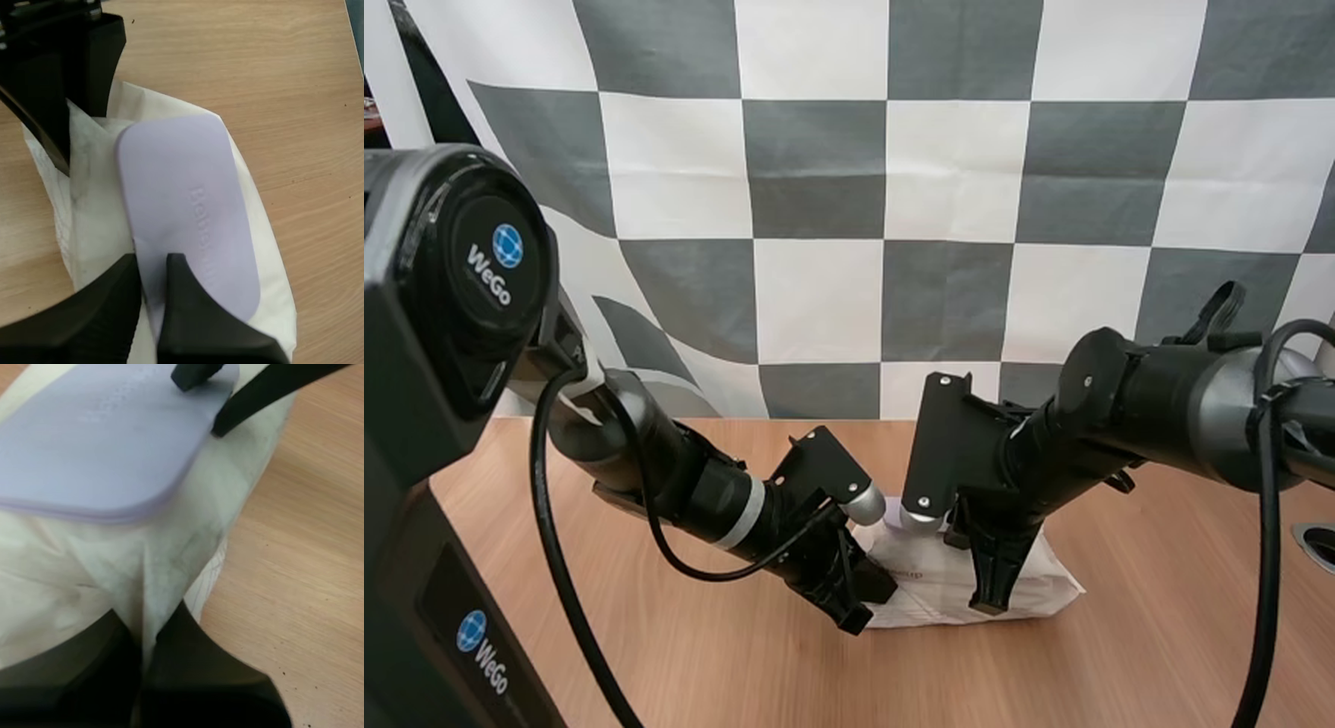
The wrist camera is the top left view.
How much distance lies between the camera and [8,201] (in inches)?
7.06

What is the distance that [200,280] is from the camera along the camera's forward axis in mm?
136

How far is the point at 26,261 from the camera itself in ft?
0.588

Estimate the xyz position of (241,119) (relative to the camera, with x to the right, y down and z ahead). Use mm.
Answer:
(48, -51, 241)

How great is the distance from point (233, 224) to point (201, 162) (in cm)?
3.6

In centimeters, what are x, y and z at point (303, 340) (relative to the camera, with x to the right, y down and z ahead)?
(10.1, 13.3, 23.9)

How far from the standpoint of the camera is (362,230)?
10.81 inches

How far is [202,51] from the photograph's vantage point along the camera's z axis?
0.771 feet

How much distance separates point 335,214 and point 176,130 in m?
0.198

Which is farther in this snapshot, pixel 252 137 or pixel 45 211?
pixel 252 137

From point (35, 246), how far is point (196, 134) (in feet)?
0.401

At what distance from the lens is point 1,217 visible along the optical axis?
0.177 m

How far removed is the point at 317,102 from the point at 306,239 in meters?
0.127

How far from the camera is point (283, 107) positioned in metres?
0.257

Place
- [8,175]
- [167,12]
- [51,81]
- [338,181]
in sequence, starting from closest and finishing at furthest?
[51,81] → [8,175] → [167,12] → [338,181]

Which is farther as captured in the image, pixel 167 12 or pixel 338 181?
pixel 338 181

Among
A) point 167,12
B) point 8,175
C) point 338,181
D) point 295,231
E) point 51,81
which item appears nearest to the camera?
point 51,81

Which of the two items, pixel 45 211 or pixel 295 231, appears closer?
pixel 45 211

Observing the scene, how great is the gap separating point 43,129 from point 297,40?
0.246m

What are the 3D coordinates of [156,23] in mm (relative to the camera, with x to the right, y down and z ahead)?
(-19, -121, 224)

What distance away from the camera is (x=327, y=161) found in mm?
269

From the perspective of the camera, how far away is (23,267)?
179 mm

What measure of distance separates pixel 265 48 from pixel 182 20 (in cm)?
7.7
